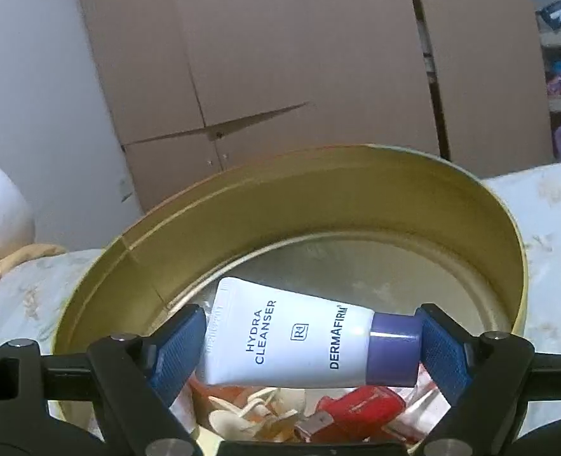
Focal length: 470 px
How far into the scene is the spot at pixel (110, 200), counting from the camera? 178 cm.
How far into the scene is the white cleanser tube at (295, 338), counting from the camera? 12 cm.
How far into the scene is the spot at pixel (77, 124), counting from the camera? 163 cm.
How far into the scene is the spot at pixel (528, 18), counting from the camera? 127 cm.
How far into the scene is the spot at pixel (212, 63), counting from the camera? 160 cm.
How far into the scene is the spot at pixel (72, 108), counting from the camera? 160 cm.
